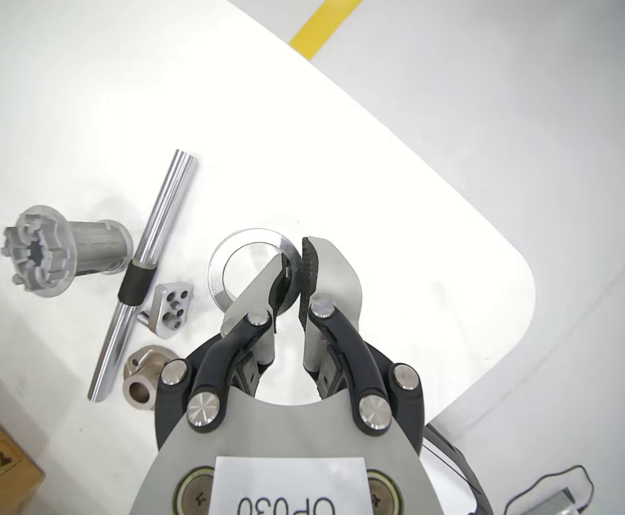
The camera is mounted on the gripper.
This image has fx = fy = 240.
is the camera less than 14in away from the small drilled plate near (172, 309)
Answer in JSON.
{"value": true}
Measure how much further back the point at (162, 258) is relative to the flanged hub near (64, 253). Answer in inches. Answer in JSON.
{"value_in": 2}
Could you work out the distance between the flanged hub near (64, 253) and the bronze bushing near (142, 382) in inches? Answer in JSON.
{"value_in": 4}
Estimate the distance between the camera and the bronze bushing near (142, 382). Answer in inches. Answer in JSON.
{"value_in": 7}
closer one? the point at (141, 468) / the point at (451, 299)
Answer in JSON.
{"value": "point at (451, 299)"}
